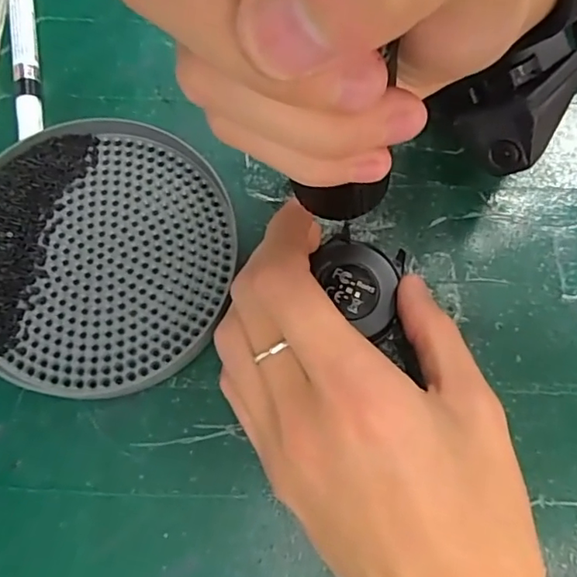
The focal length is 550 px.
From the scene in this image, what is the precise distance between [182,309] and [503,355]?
0.436ft

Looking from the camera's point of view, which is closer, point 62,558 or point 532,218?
point 62,558

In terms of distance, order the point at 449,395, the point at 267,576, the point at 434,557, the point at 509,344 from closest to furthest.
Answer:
the point at 434,557
the point at 449,395
the point at 267,576
the point at 509,344

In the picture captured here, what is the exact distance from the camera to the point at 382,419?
6.06 inches

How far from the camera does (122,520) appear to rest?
0.691 ft

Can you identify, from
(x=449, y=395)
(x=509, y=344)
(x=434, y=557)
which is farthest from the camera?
(x=509, y=344)

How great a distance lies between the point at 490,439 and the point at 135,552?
13.5cm

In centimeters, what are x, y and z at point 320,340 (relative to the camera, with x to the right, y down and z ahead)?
(0.9, 1.5, 16.2)

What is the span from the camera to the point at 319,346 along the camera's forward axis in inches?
6.33

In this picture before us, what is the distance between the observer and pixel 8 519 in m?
0.210

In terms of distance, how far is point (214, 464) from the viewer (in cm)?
21.6

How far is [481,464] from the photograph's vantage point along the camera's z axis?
16.9 cm

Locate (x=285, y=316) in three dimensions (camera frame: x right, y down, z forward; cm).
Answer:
(-0.1, 0.8, 16.6)

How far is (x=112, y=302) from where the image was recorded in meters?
0.225

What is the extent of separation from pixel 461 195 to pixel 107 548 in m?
0.204

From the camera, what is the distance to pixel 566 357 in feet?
0.754

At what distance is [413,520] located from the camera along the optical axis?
157 mm

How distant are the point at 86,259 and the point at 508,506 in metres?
0.179

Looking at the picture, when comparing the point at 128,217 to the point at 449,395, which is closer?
the point at 449,395

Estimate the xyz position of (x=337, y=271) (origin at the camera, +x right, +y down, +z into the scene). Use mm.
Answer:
(20, -7, 226)

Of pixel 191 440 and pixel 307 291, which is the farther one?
pixel 191 440

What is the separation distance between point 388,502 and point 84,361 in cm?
12.8

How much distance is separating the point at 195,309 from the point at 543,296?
147 millimetres
